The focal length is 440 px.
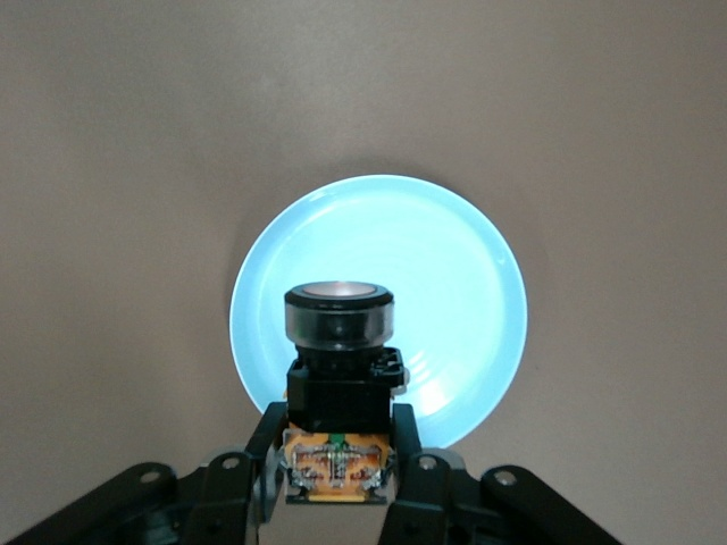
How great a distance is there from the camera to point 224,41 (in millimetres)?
254

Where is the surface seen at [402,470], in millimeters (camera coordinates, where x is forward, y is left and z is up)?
(119, -10, -53)

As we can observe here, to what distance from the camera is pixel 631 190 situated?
29.1cm

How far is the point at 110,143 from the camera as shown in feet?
0.846

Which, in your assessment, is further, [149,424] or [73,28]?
[149,424]

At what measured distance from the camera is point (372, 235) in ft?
0.907

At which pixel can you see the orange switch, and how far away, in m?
(339, 392), 0.135 m

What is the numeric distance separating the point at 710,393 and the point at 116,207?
1.407 feet

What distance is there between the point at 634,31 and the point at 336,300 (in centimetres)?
27.6

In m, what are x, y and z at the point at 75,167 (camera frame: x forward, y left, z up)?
(0.258, 0.173, 0.065)

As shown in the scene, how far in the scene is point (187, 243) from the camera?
27.2 cm

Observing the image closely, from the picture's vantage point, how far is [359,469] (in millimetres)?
137

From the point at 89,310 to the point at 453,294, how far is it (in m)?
0.231

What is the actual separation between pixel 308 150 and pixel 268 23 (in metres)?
0.075

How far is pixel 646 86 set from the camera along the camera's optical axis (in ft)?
0.917

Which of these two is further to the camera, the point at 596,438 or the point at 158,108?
the point at 596,438

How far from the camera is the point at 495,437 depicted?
31.3 cm

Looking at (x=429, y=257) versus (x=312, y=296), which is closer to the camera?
(x=312, y=296)
